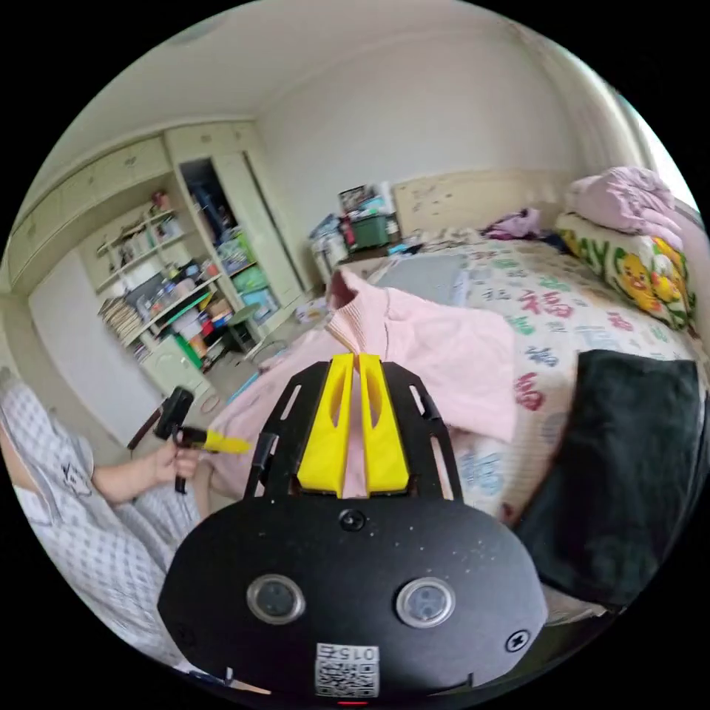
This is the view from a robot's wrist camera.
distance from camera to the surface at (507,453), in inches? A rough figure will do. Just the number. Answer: 11
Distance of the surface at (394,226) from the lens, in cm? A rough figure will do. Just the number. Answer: 173
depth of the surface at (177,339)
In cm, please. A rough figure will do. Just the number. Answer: 161
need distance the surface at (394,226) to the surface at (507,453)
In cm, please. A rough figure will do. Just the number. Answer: 203
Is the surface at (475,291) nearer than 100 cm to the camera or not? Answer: Yes
